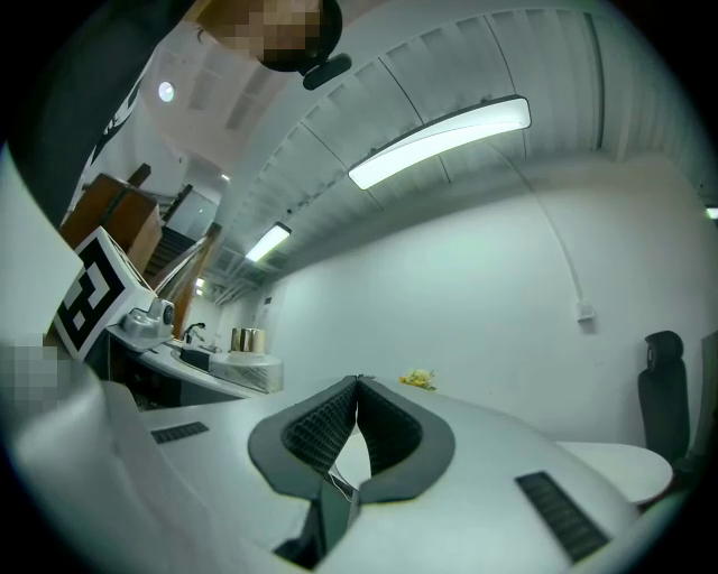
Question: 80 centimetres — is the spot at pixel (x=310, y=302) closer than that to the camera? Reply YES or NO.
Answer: NO

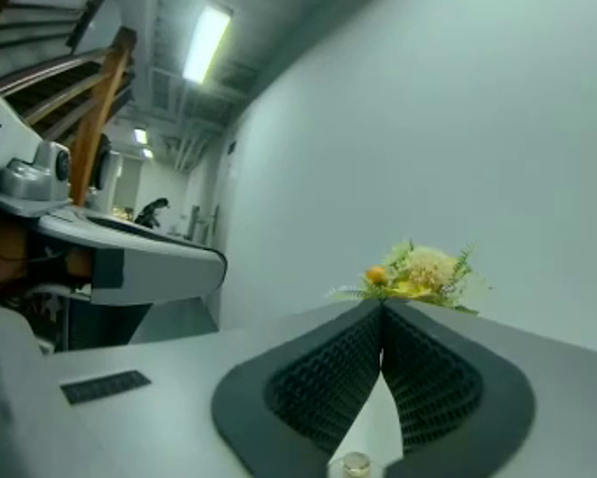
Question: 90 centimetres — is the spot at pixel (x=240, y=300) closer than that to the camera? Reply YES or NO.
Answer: NO

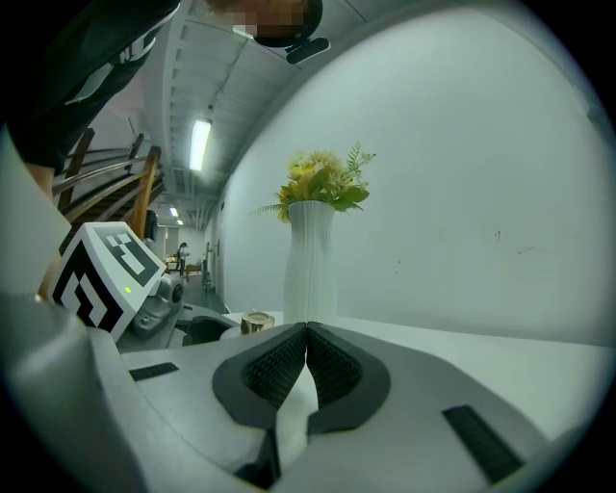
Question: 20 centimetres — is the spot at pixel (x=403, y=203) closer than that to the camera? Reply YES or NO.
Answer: NO

